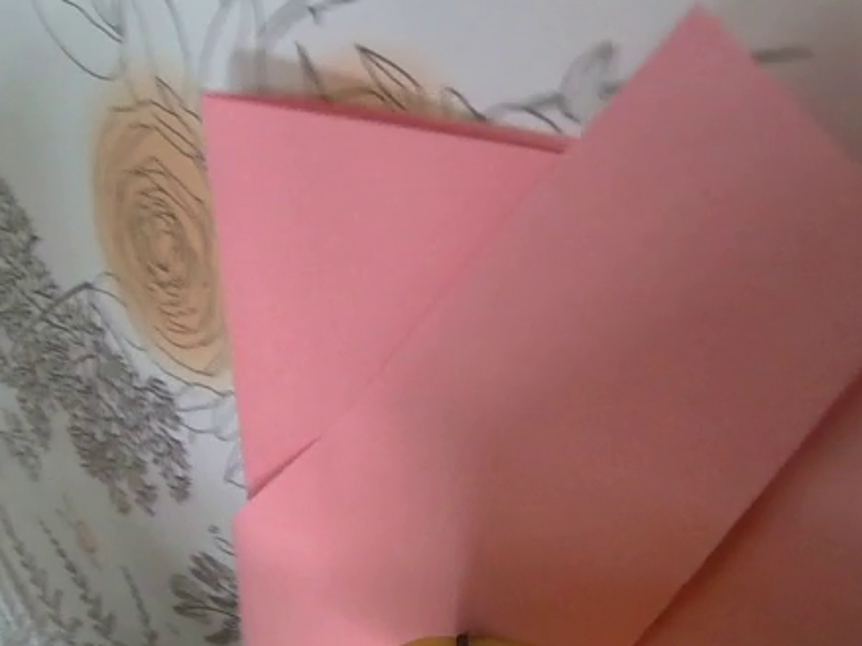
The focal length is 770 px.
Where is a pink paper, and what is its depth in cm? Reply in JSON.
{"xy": [662, 320], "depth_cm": 6.2}
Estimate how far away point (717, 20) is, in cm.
5.3
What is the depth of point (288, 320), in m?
0.094
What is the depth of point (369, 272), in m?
0.082
